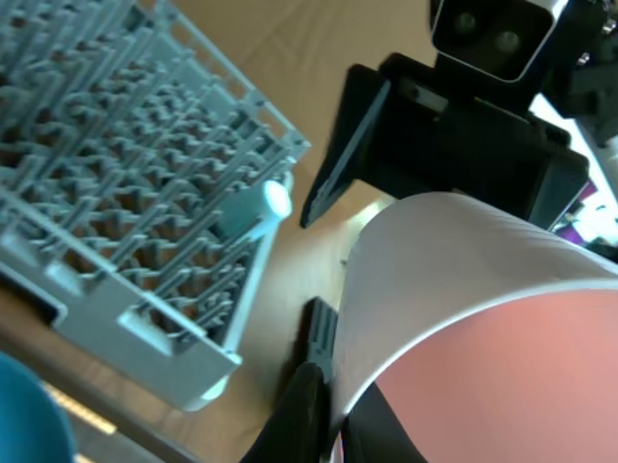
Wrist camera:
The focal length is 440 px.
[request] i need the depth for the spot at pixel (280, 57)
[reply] 0.856 meters
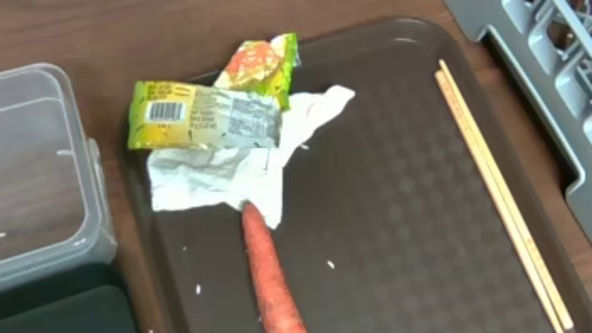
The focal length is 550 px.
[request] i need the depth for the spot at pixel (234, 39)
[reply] 0.490 meters
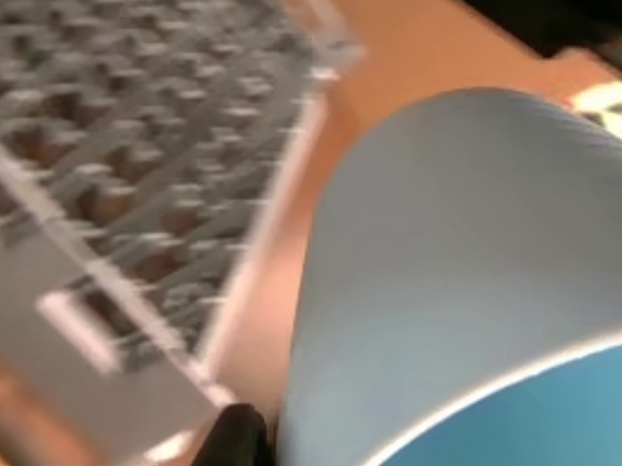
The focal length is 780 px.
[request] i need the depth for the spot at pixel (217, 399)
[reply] 0.429 meters
